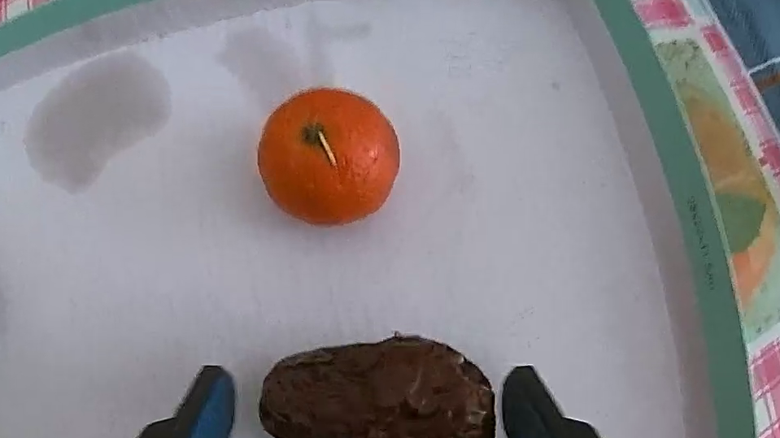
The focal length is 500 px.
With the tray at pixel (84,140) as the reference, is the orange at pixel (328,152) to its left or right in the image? Right
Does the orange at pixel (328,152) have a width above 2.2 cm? Yes
